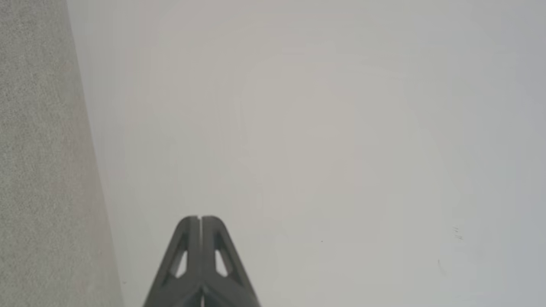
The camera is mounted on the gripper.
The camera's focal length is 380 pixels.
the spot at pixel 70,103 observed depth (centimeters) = 29.0
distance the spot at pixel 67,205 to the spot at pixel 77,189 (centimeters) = 2.7
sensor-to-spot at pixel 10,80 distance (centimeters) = 20.5
